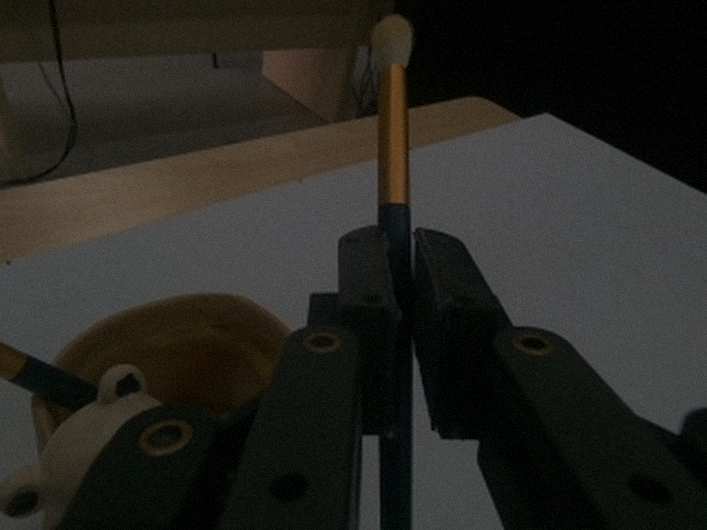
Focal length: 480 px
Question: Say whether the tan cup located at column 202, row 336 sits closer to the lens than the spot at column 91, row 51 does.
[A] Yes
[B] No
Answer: A

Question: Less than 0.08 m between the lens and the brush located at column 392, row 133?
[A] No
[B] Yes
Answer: A

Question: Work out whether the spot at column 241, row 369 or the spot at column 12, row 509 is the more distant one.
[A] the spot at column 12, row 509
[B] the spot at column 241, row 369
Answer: B

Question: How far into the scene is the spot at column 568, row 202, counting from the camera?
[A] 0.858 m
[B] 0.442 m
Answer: B

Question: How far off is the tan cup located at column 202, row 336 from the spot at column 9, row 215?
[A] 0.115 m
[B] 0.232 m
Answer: B

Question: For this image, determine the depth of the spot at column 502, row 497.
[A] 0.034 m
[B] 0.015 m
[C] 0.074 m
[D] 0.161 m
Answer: C

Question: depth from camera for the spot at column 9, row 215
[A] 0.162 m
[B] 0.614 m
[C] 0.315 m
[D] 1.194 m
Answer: C

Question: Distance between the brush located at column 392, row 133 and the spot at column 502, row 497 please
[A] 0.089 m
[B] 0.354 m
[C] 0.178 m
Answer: A

